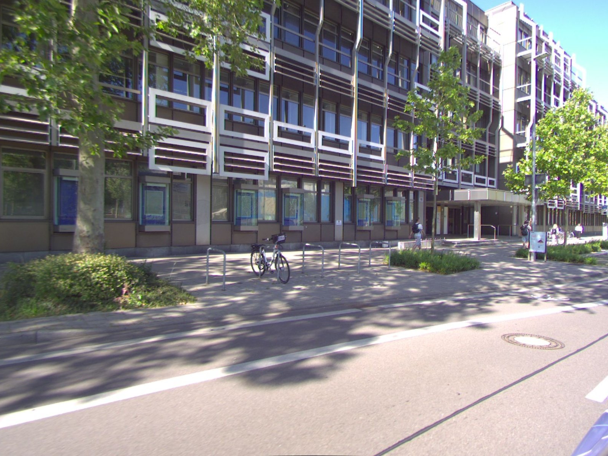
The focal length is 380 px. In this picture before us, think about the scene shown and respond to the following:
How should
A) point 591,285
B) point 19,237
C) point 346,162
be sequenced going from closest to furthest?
point 591,285, point 19,237, point 346,162

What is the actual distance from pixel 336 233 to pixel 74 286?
1418 centimetres

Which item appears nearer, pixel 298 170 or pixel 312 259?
pixel 312 259

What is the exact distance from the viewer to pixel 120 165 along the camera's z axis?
14.8 m

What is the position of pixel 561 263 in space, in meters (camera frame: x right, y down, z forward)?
(10.33, 1.36, 14.83)

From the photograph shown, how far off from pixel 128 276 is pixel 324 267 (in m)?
6.27

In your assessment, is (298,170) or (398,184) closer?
(298,170)

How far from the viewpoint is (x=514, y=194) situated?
2566cm

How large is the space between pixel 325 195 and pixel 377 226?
13.3 ft

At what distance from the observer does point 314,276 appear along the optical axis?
33.9 ft

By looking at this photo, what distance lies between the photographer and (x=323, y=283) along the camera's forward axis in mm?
9416

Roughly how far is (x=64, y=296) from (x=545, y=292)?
34.0ft

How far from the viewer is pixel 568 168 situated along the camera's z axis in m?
18.6

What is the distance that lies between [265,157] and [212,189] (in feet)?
8.30

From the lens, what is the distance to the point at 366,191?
23.2 m

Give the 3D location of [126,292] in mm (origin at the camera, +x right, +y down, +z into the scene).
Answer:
(-3275, 1132, 7071)

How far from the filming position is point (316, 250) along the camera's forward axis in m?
17.4

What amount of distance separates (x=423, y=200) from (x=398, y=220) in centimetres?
304

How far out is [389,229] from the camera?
22339 mm

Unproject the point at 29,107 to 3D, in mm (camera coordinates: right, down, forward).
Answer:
(-4560, -1935, 6396)

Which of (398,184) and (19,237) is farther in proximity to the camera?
(398,184)

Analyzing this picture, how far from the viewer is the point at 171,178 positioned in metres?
14.3

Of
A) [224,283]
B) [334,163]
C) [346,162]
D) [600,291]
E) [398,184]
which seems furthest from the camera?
[398,184]
